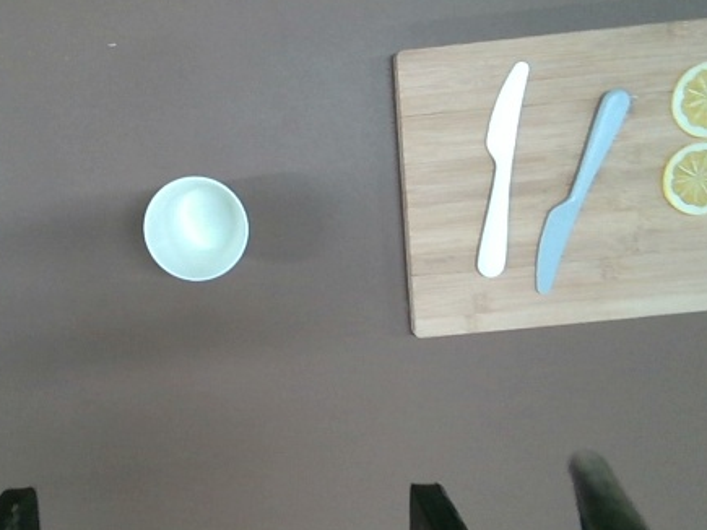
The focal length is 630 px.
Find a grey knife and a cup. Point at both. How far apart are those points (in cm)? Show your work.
Grey knife: pixel (613, 108), depth ≈ 50.1 cm
Cup: pixel (194, 223), depth ≈ 52.7 cm
Difference across the image ≈ 35.1 cm
Depth difference = 52.7 − 50.1 = 2.6 cm
Total distance = √(difference across the image² + depth difference²) = √(35.1² + 2.6²) = 35.2 cm
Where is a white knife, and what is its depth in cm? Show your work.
Location: (501, 134)
Edges: (487, 275), (512, 68)
Apparent span = √((512 − 487)² + (275 − 68)²) = 209 px
Real span ≈ 16.8 cm
Distance from the camera = focal length × real span ÷ apparent span = 630 × 16.8 ÷ 209 = 50.6 cm
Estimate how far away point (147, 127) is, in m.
0.53
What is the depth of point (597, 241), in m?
0.52
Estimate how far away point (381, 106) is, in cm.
52.1
